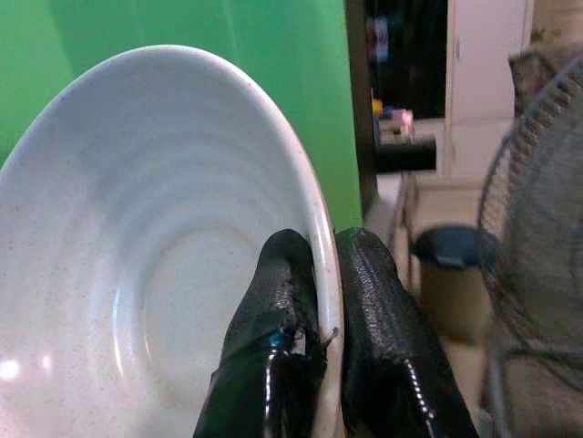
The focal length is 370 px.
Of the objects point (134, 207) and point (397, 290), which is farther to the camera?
point (134, 207)

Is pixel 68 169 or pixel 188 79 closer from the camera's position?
pixel 188 79

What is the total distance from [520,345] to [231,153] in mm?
564

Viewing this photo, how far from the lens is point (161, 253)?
148 mm

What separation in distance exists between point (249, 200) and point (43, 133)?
8.4cm

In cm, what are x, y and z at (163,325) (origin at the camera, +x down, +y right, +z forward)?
(4.2, -4.9, 14.4)

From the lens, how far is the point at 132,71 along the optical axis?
121 mm

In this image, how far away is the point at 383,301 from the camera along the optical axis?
2.57 inches

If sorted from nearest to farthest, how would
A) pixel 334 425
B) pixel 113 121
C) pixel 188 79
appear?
pixel 334 425 < pixel 188 79 < pixel 113 121

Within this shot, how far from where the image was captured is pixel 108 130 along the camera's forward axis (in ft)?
0.452

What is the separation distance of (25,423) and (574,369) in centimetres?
59.4

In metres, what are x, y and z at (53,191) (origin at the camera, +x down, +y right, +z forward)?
(-0.010, -0.092, 0.145)

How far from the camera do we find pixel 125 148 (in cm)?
14.1

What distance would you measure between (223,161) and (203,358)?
0.070 m

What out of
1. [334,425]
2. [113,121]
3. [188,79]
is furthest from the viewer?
[113,121]

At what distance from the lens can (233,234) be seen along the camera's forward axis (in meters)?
0.132

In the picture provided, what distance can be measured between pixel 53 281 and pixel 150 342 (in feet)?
0.158

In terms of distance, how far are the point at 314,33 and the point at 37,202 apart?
0.197 metres

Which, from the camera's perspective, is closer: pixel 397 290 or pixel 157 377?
pixel 397 290

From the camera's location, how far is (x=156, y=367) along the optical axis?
0.141m

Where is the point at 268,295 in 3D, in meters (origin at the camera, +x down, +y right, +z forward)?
(0.014, -0.004, 0.066)

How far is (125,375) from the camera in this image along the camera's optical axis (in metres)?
0.143

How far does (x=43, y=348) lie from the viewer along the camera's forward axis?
145 mm
